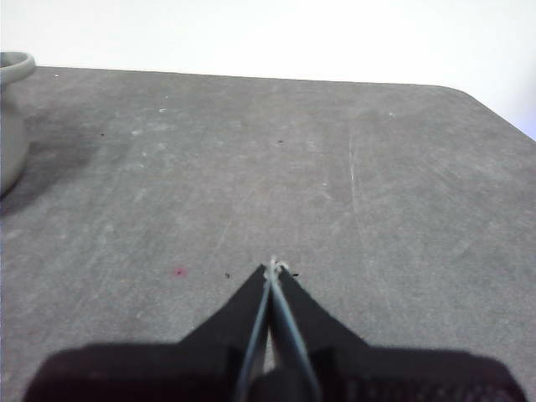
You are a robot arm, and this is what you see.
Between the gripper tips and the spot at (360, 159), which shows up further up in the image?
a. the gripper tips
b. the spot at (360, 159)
b

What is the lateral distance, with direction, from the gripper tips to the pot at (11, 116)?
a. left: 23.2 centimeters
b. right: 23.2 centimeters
a

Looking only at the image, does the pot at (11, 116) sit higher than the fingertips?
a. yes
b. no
a

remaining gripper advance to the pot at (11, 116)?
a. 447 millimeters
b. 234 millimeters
b

